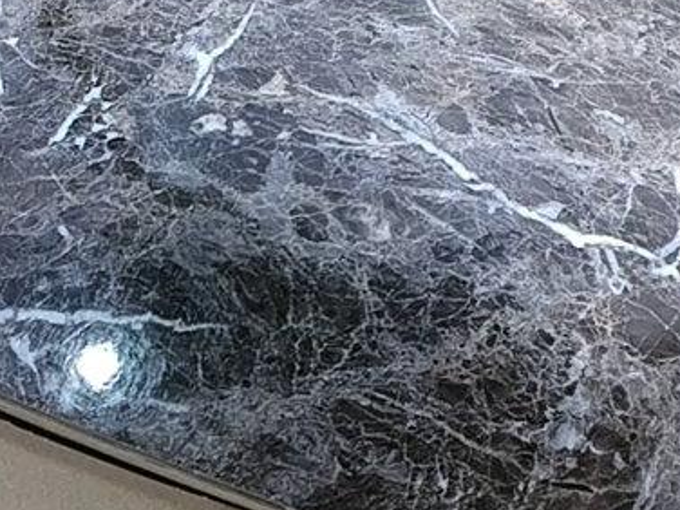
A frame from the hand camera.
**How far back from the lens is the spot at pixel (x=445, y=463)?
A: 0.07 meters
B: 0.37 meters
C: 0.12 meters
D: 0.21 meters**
D

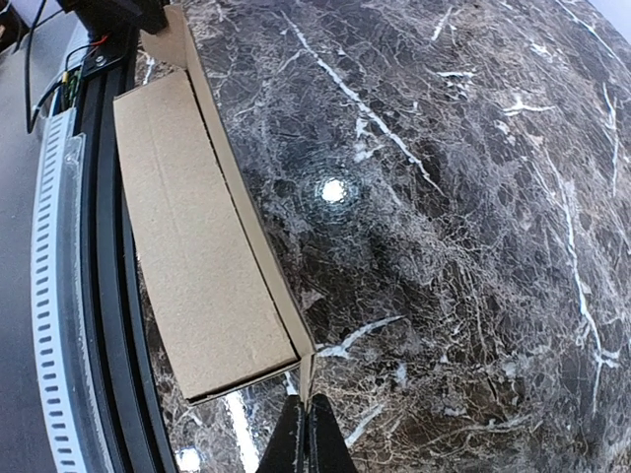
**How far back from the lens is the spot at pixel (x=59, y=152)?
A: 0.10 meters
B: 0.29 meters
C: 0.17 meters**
B

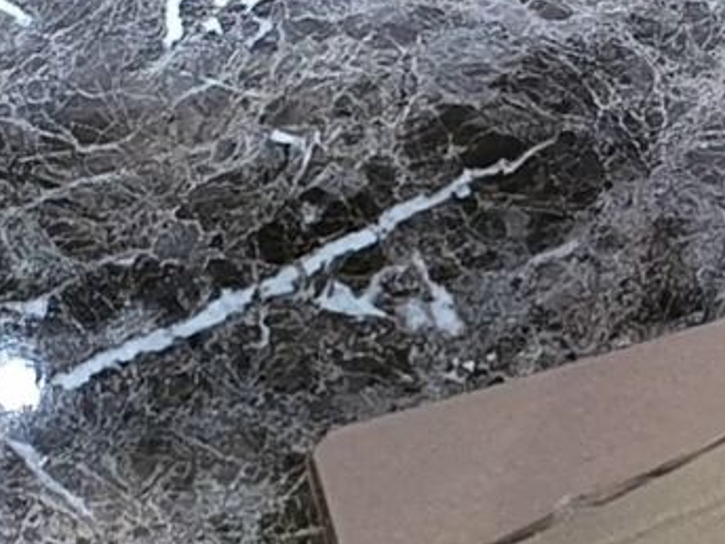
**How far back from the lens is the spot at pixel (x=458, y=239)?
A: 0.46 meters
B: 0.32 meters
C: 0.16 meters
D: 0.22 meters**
D

